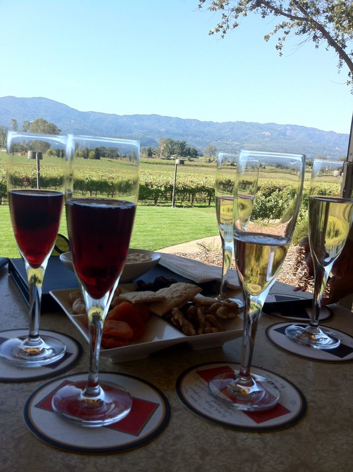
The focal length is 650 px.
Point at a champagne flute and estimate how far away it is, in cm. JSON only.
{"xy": [99, 259], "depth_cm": 48.4}
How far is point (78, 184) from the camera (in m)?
0.469
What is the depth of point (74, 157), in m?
0.465
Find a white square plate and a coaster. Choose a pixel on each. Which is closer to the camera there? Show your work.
White square plate: at (153, 334), depth: about 60.4 cm
Coaster: at (104, 436), depth: about 46.1 cm
Comparison: 46.1 < 60.4
Closer: coaster
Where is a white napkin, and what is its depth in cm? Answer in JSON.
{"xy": [197, 270], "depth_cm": 82.4}
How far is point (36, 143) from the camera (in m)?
0.571
